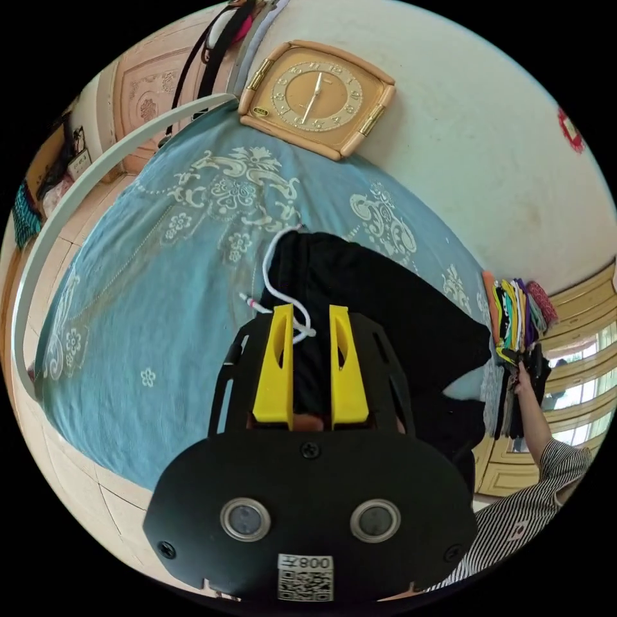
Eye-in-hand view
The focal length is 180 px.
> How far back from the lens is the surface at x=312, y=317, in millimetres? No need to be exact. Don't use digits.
two hundred eighty-nine millimetres
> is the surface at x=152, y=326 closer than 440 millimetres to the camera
yes
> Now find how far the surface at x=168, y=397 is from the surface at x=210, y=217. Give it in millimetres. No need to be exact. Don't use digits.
three hundred fifteen millimetres
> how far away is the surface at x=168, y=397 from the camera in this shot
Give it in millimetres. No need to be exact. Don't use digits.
one hundred ninety-three millimetres
